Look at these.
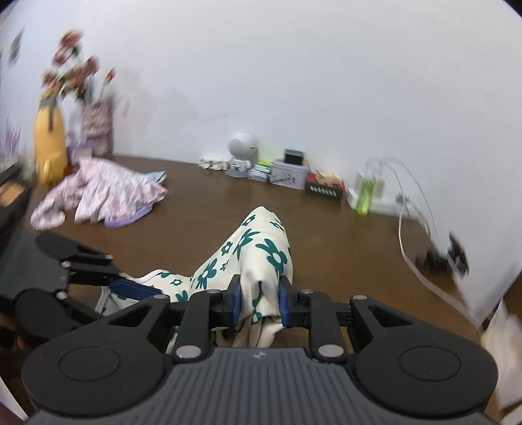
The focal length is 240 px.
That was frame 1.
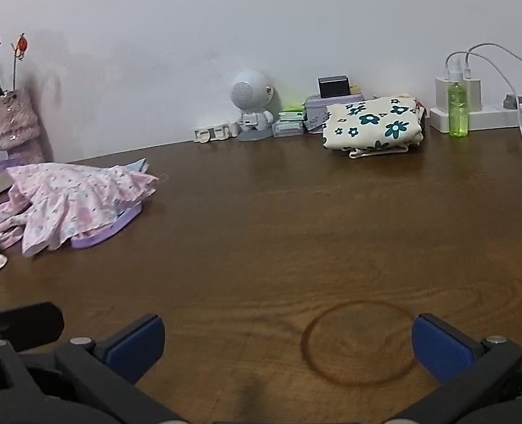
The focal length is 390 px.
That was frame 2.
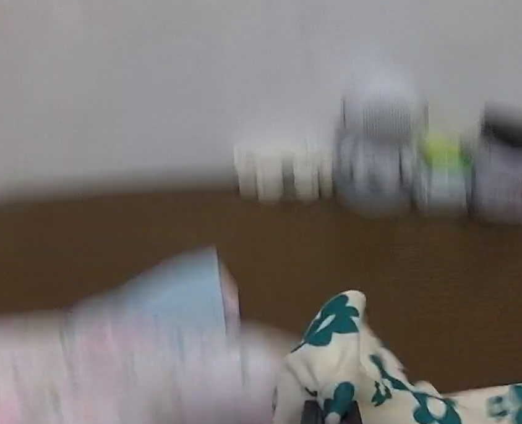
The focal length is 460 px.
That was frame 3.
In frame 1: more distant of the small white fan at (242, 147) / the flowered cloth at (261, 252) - the small white fan
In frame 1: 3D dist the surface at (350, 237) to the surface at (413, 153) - 36.6 cm
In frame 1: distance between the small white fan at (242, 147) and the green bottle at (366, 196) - 35.9 cm
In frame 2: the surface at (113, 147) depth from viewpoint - 90.5 cm
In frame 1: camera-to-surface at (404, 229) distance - 52.1 cm
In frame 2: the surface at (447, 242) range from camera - 30.2 cm
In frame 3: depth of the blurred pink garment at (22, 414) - 17.3 cm
